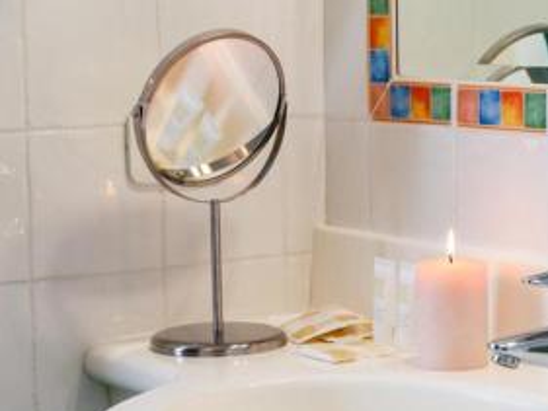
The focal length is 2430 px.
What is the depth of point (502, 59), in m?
2.38
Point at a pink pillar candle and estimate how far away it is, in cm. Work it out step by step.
Position in the image: (451, 314)
Endpoints: (449, 258), (453, 371)
Apparent span = √((453 − 449)² + (371 − 258)²) = 113 px
True span ≈ 10.6 cm
Depth = focal length × true span / apparent span = 2430 × 10.6 / 113 = 227.9 cm
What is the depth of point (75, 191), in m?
2.43
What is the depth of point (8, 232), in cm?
238.6
